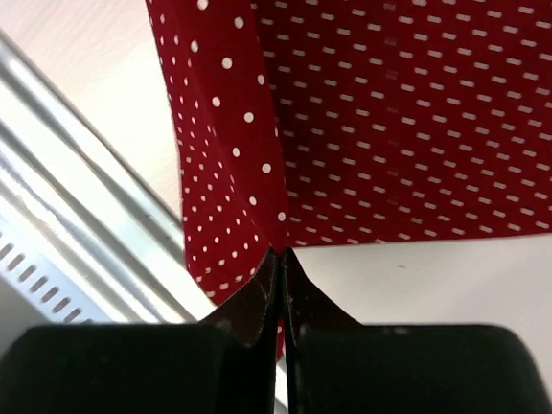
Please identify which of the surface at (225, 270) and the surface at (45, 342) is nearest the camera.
The surface at (45, 342).
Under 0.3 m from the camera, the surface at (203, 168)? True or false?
True.
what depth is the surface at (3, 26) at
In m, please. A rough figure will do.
0.22 m.
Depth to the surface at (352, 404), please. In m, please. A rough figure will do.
0.03 m.
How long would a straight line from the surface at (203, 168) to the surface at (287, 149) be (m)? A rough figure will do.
0.05 m.
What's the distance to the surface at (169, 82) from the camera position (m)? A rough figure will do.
0.21 m.
